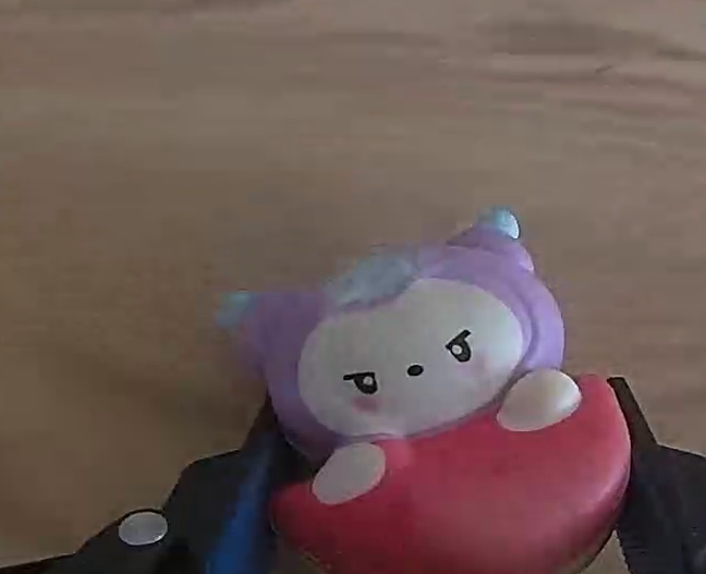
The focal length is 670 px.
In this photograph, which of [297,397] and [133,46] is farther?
[133,46]

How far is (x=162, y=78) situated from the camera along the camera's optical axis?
0.601ft

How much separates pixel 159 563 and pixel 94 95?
0.15m

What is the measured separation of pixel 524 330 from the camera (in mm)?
102

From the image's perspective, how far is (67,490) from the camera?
124mm

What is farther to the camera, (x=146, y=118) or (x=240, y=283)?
(x=146, y=118)

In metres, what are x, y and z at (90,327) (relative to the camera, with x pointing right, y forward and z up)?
(-0.059, 0.143, -0.010)

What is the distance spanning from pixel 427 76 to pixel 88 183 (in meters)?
0.10

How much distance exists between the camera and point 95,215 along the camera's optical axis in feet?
0.52

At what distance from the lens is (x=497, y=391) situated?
0.321 feet

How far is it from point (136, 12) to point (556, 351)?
172 millimetres

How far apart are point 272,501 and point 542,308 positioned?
5.2 centimetres

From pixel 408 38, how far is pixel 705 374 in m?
0.13

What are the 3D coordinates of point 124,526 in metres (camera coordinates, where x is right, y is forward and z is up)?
(-0.030, 0.080, -0.031)

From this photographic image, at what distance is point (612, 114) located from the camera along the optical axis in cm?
18.1

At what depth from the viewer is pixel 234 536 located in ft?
0.27

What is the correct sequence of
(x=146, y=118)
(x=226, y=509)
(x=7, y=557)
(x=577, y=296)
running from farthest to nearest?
1. (x=146, y=118)
2. (x=577, y=296)
3. (x=7, y=557)
4. (x=226, y=509)

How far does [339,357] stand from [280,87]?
107 mm

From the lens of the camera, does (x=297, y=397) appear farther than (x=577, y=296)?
No

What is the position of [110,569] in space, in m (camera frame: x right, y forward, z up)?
(-0.030, 0.071, -0.034)

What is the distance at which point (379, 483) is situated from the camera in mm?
88

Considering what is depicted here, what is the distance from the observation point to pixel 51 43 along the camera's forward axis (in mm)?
191

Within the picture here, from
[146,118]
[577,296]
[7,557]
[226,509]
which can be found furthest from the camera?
[146,118]
